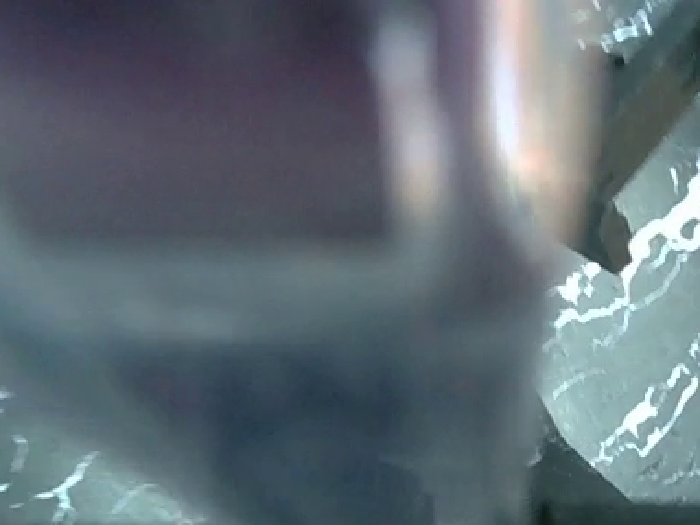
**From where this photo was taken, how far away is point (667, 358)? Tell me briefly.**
I'd say 13.6 inches.

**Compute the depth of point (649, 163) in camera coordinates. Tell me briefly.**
About 13.9 inches from the camera.

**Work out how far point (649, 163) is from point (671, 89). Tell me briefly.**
Around 6.6 inches.

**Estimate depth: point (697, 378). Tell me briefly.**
About 13.6 inches from the camera.

